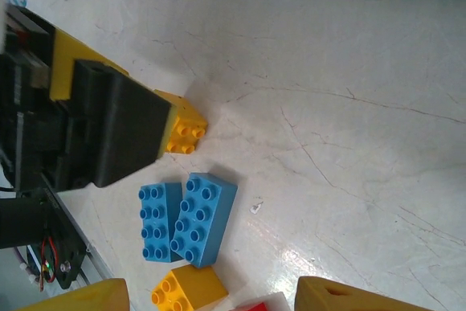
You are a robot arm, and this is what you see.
Given the location of the yellow-orange brick at [190, 291], the move that brings the blue lego at [206, 203] there in camera terms is 11 millimeters to the left, 59 millimeters down and 8 millimeters back.
The correct sideways move for the gripper to avoid the blue brick at [160, 198] is to the right.
The way the yellow-orange brick at [190, 291] must go, vertically in the frame, to land at the blue brick at [160, 198] is up.
